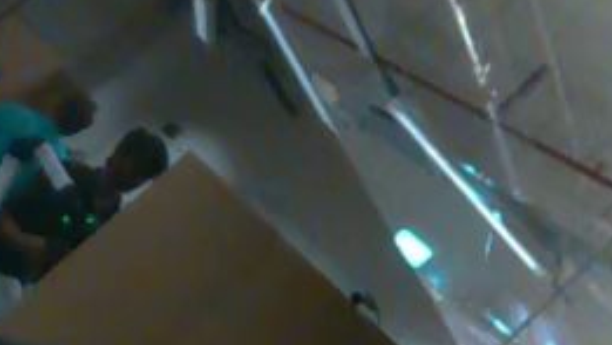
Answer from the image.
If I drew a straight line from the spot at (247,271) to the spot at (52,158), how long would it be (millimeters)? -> 1420 mm or so.
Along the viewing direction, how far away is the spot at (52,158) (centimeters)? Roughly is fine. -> Depth: 260 cm.
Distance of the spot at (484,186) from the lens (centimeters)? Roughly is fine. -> I'd estimate 417 cm.
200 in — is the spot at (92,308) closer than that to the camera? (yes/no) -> Yes.
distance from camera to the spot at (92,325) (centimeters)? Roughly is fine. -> That's 153 cm.
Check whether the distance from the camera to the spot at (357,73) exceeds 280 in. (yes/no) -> No.
